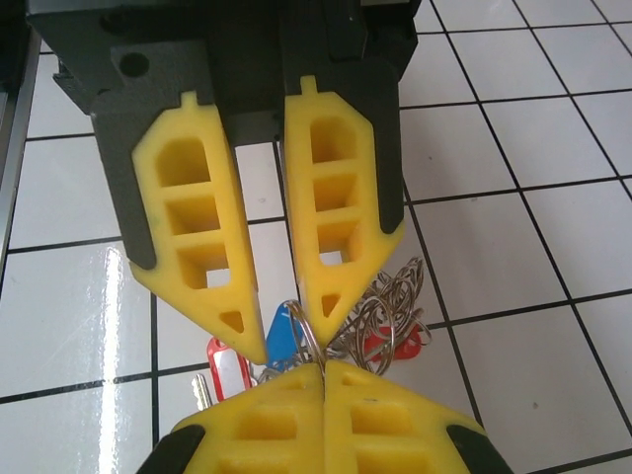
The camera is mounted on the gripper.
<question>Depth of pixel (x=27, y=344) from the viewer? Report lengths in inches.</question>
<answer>10</answer>
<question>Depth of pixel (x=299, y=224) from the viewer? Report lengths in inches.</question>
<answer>4</answer>
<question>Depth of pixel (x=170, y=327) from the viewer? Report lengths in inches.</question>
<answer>10</answer>
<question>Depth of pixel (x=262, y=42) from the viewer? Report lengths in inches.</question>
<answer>4</answer>
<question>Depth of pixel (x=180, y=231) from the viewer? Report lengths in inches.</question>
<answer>4</answer>
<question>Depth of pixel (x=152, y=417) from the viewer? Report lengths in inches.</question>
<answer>9</answer>
